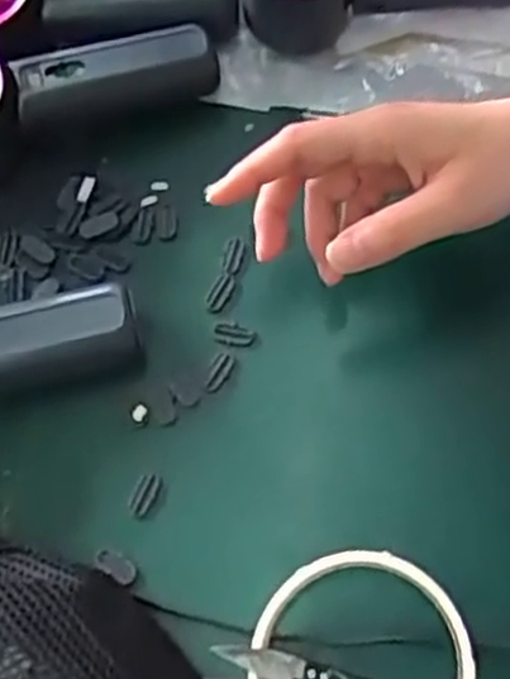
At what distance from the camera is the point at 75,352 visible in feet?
1.346

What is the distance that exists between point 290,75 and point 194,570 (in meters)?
0.256

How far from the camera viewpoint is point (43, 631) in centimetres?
35.5

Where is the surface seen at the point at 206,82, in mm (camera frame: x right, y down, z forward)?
(-25, -132, 463)

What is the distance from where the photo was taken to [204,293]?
44.0 cm

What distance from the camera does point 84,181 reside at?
45.9 cm

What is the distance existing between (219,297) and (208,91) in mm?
112

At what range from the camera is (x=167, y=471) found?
1.369 ft

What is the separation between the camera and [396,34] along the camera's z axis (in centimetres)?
48.2

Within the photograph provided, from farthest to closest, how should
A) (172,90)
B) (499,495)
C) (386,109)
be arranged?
(172,90), (499,495), (386,109)

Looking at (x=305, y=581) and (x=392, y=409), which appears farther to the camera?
(x=392, y=409)

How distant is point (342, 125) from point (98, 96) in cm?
14.8

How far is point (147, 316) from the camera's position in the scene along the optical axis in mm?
441

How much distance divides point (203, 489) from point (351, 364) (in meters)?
0.090

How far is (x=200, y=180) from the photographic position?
46.9 cm

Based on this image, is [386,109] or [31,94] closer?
[386,109]

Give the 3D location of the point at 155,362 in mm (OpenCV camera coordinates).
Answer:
(-46, 10, 431)

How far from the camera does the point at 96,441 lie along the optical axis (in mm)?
422

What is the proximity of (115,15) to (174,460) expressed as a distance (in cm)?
23.1

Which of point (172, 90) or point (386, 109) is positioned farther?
point (172, 90)

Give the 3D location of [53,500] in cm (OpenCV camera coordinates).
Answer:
(-8.8, 6.9, 41.7)

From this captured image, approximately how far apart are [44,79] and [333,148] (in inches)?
6.35

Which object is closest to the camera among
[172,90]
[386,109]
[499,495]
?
[386,109]
